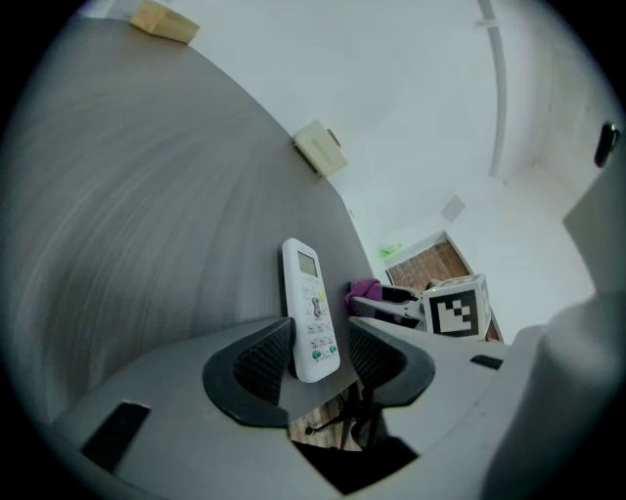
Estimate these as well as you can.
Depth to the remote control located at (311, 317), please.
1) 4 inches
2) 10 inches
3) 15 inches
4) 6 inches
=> 1)
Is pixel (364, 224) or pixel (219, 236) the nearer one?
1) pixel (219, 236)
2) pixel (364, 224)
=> 1)
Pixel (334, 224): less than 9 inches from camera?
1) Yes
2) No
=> 2)
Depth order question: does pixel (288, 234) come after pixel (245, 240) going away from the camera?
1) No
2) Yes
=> 2)
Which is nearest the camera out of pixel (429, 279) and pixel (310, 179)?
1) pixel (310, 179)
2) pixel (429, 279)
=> 1)
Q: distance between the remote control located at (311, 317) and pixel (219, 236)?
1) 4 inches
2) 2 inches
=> 1)
